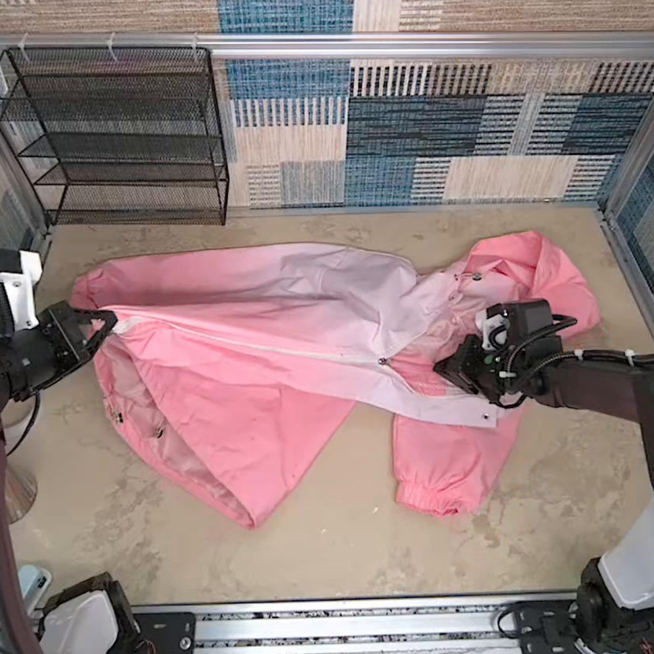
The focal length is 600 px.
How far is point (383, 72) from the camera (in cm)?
103.0
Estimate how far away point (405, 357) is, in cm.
94.1
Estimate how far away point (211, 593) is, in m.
0.788
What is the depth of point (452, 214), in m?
1.229
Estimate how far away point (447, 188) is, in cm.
123.6
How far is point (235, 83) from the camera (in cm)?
104.1
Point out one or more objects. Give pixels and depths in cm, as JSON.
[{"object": "black wire shelf rack", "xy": [105, 136], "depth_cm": 111.9}]
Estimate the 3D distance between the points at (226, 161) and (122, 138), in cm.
19.9
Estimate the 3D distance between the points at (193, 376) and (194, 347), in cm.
4.2
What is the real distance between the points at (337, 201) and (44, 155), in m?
0.582
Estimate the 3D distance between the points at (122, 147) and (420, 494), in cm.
80.9
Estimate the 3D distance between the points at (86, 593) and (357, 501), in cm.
37.5
